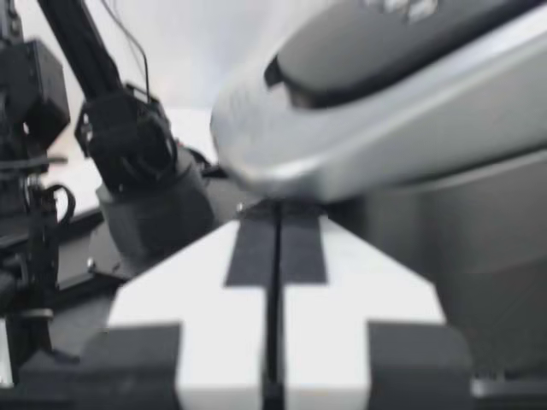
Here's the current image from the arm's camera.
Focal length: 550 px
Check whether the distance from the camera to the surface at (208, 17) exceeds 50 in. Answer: no
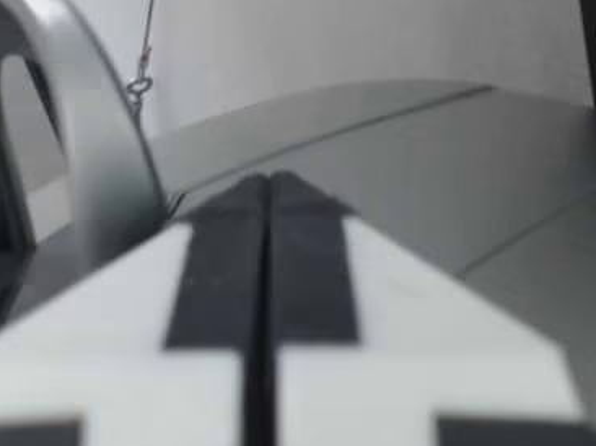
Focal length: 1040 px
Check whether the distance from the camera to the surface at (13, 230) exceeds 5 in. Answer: yes
